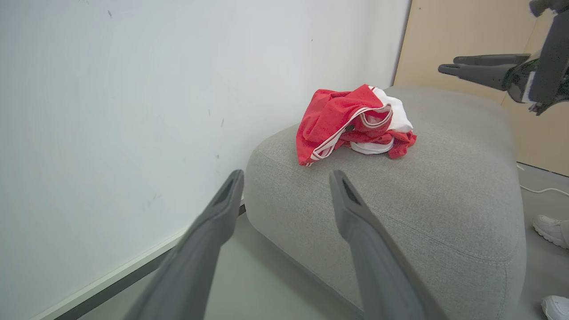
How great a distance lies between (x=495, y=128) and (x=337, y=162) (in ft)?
1.793

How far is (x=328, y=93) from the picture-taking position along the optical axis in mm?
460

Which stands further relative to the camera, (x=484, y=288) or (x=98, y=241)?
(x=98, y=241)

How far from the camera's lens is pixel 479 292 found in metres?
0.284

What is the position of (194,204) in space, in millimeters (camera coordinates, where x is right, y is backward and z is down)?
(-267, -613, 102)

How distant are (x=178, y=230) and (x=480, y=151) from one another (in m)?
0.785

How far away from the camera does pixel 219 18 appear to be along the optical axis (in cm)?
48.1

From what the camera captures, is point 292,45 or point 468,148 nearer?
point 468,148

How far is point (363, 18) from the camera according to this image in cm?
91.7

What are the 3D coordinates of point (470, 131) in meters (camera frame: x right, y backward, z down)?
(0.484, -0.551, -0.099)

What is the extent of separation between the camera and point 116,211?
1.518 feet

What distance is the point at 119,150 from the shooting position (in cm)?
43.0

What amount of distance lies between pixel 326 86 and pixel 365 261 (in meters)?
0.907

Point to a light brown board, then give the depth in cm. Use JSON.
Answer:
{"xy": [467, 40], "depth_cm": 113.7}

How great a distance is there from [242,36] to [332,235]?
0.523 metres

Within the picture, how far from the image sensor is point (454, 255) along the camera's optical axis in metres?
0.299

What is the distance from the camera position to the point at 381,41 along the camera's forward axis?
1117 millimetres

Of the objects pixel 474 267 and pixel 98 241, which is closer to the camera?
pixel 474 267
